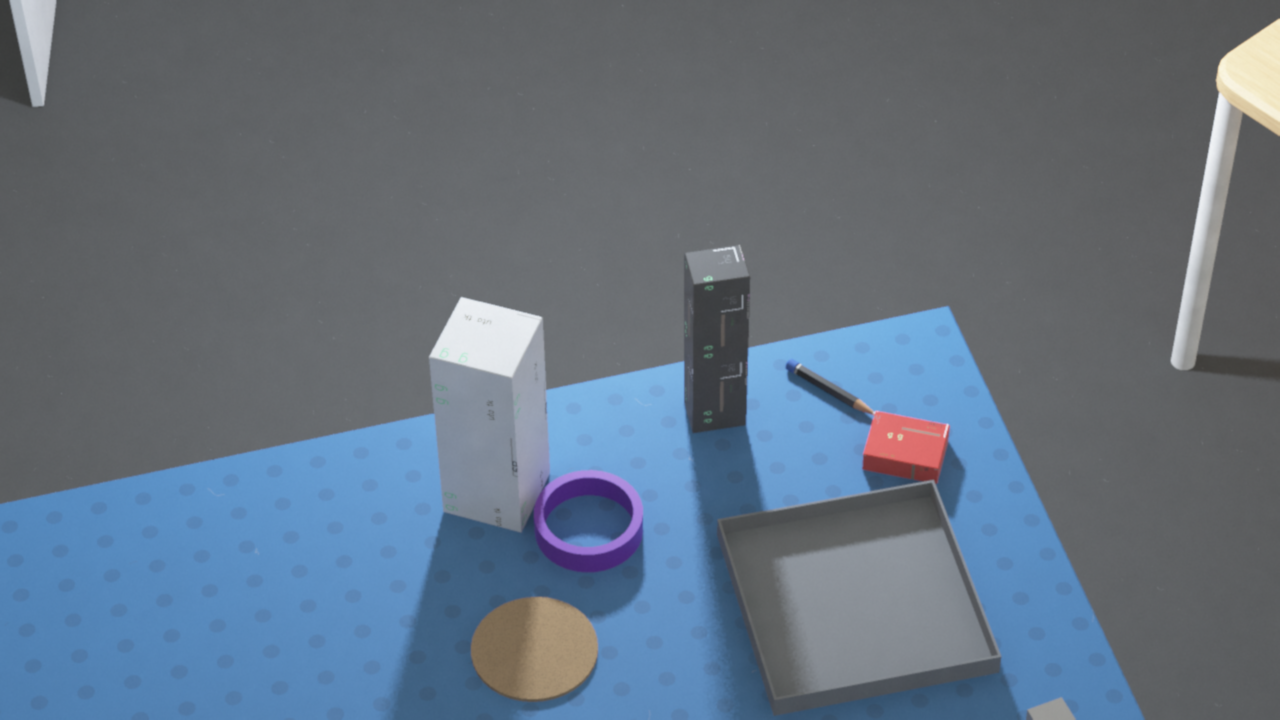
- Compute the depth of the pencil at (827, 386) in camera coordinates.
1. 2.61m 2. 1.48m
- 1.
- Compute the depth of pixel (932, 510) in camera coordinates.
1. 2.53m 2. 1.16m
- 1.
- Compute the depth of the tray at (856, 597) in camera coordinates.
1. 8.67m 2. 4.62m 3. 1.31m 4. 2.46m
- 4.
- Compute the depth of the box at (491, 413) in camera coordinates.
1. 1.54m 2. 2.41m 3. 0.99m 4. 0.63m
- 2.
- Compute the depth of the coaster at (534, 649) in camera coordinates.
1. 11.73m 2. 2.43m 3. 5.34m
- 2.
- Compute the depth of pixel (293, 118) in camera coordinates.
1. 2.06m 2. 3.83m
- 2.
